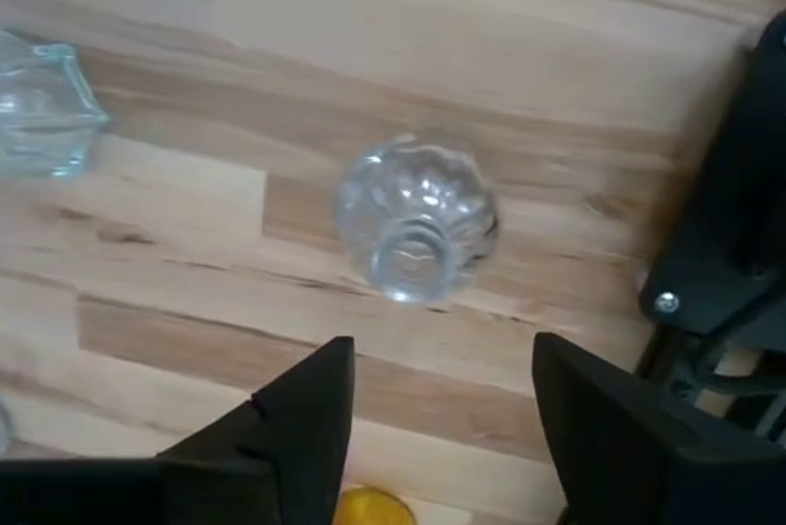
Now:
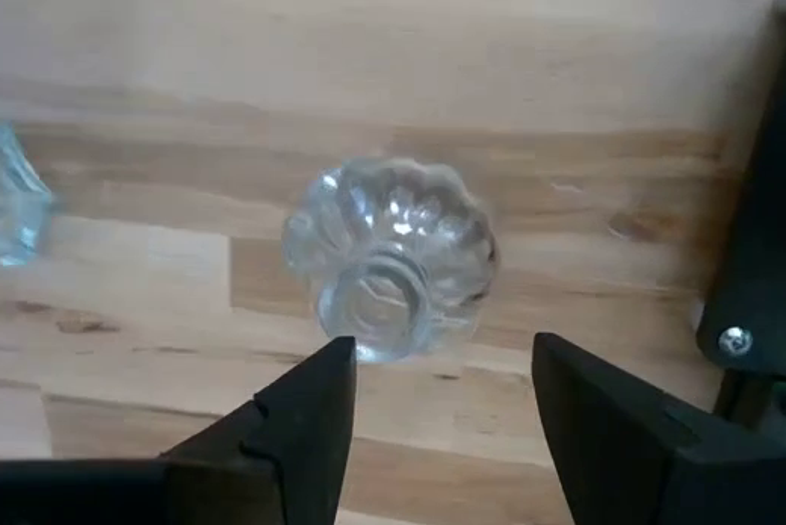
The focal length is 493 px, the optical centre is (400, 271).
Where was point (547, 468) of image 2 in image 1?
[510, 391]
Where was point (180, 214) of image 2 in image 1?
[224, 148]
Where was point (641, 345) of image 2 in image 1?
[596, 300]
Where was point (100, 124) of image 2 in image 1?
[159, 59]
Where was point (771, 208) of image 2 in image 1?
[709, 205]
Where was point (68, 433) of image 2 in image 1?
[98, 330]
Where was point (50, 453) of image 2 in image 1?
[78, 345]
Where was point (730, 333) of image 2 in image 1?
[664, 296]
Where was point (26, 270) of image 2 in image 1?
[72, 181]
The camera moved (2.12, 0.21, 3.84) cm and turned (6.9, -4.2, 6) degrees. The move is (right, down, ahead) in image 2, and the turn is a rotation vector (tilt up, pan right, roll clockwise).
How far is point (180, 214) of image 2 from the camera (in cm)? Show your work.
Same point in image 1: (224, 148)
Lens distortion: small
Without the rotation = (224, 148) rotated by (-6.9, 4.2, -6) degrees = (259, 228)
Shift in x = 259 − 180 = 79 px
Pixels from centre = 259 − 400 = -141 px
Depth = (focal length × move right − pixels from centre × move ahead) / shift = (493 × 2.12 − (-141) × 3.84) / 79 = (1045.16 − (-541.44)) / 79 = 1586.6 / 79 = 20.1 cm
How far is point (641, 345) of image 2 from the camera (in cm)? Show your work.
Same point in image 1: (596, 300)
Lens distortion: small
Without the rotation = (596, 300) rotated by (-6.9, 4.2, -6) degrees = (647, 338)
Shift in y = 338 − 345 = -7 px, too small to triangulate
Depth ≈ 19.3 cm
